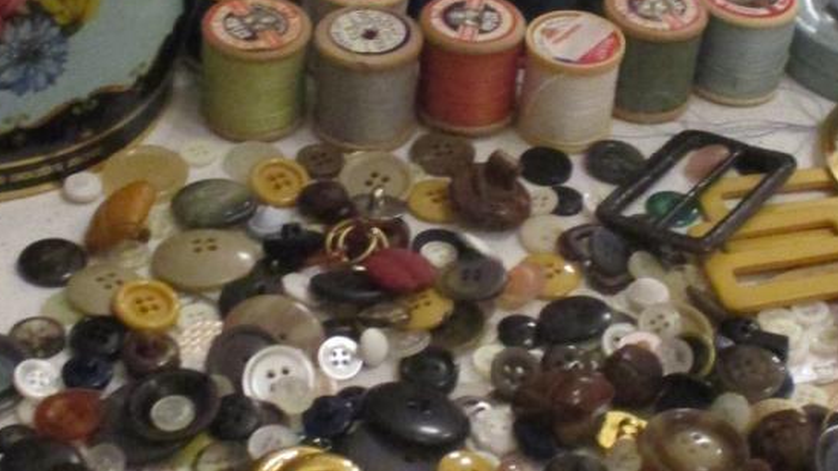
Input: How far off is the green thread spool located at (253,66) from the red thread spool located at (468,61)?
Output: Looks like 6.1 centimetres.
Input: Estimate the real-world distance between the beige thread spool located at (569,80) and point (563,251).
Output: My estimate is 5.2 centimetres.
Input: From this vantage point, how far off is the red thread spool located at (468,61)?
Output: The red thread spool located at (468,61) sits about 64.7 centimetres away.
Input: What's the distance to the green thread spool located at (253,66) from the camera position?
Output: It's 64.3 centimetres away.
